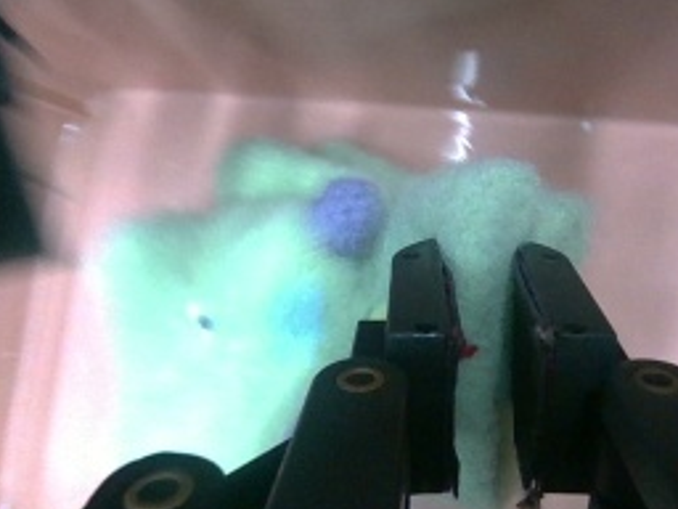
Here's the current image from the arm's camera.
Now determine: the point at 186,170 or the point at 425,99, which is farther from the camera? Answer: point at 186,170
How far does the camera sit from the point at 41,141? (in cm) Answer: 22.4
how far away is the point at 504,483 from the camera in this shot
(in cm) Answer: 9.3
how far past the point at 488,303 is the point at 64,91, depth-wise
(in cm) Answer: 11.7
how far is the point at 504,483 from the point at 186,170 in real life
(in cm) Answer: 14.7
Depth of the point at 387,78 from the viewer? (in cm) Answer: 14.7
